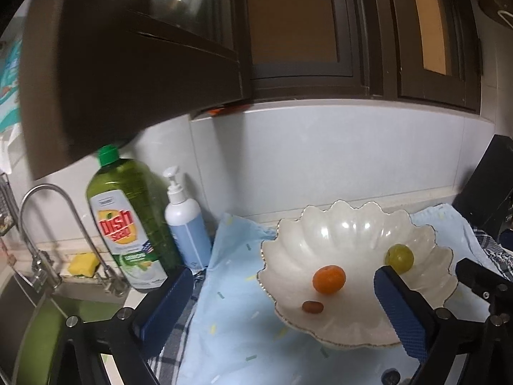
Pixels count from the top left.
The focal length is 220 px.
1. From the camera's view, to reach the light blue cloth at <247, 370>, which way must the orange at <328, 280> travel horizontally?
left
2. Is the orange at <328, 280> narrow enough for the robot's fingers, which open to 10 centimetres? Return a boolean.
true
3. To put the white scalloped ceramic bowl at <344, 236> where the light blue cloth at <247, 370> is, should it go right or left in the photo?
left
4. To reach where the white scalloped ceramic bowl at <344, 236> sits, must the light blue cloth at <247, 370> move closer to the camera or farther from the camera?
farther
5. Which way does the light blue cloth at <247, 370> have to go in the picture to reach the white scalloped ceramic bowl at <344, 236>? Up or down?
up
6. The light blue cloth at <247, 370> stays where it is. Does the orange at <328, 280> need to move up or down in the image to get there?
down
